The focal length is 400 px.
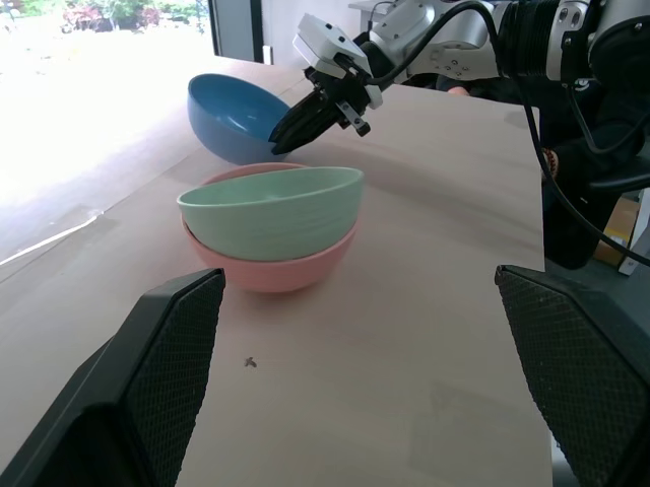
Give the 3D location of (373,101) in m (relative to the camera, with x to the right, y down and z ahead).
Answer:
(0.043, -0.130, 0.358)

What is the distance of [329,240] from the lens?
0.265m

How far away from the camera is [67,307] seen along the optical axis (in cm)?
28.7

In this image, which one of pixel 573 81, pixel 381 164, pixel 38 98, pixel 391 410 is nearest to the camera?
pixel 391 410

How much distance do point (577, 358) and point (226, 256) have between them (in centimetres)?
22.0

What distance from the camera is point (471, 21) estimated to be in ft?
1.111

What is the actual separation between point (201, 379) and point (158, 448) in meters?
0.020

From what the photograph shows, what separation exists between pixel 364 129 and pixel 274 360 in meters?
0.226

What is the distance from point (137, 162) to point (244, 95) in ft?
0.477

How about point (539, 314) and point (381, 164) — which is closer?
point (539, 314)

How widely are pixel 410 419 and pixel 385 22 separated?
333mm

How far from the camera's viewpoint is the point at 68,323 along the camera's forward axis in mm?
276

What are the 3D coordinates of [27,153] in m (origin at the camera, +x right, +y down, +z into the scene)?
(-0.353, -0.110, 0.468)

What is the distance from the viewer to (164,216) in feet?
1.236

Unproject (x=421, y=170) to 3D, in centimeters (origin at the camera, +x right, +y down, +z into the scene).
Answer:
(10.9, -8.6, 45.5)

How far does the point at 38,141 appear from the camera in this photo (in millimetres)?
492

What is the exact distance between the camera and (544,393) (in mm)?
81

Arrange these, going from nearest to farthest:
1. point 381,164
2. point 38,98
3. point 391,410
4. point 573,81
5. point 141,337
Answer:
1. point 141,337
2. point 391,410
3. point 573,81
4. point 381,164
5. point 38,98

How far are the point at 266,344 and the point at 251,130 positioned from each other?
296 mm

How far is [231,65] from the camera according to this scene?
75.4cm

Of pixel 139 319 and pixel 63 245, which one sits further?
pixel 63 245

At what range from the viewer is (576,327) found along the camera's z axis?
71 millimetres

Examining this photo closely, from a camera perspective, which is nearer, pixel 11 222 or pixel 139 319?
pixel 139 319
